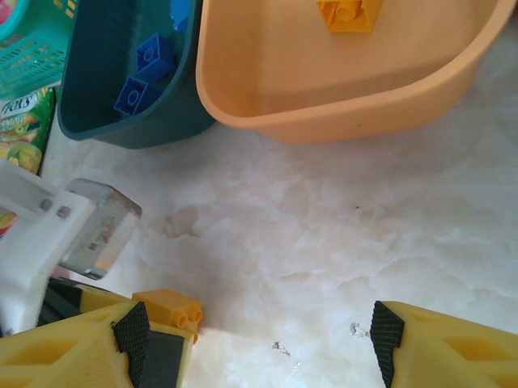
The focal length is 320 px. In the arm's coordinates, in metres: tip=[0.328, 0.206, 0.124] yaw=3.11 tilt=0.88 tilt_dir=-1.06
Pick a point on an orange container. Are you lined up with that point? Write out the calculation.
Orange container: pixel (281, 77)
Spot straight below the gripper: (361, 301)
Gap right in the image ~ -0.043 m
Gap up in the image ~ 0.164 m
Image right, in the arm's axes = (cos(yaw), sin(yaw)) = (cos(3.11), sin(3.11)) = (-1.000, 0.032)
Image up, in the arm's axes = (-sin(yaw), cos(yaw)) = (-0.032, -1.000)
Move = gap right * image right + gap up * image up = -0.043 * (-1.000, 0.032) + 0.164 * (-0.032, -1.000) = (0.038, -0.165) m
Target = tip + move = (0.328, 0.206) + (0.038, -0.165) = (0.366, 0.041) m
Length of the move = sqrt(0.038**2 + (-0.165)**2) = 0.169 m
Lined up (within 0.02 m)? 0.169 >= 0.02, so no
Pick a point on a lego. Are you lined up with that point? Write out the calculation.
Lego: pixel (155, 52)
Spot straight below the gripper: (361, 301)
Gap right in the image ~ -0.164 m
Gap up in the image ~ 0.224 m
Image right, in the arm's axes = (cos(yaw), sin(yaw)) = (cos(3.11), sin(3.11)) = (-1.000, 0.032)
Image up, in the arm's axes = (-sin(yaw), cos(yaw)) = (-0.032, -1.000)
Move = gap right * image right + gap up * image up = -0.164 * (-1.000, 0.032) + 0.224 * (-0.032, -1.000) = (0.157, -0.229) m
Target = tip + move = (0.328, 0.206) + (0.157, -0.229) = (0.485, -0.023) m
Length of the move = sqrt(0.157**2 + (-0.229)**2) = 0.278 m
Lined up (within 0.02 m)? 0.278 >= 0.02, so no
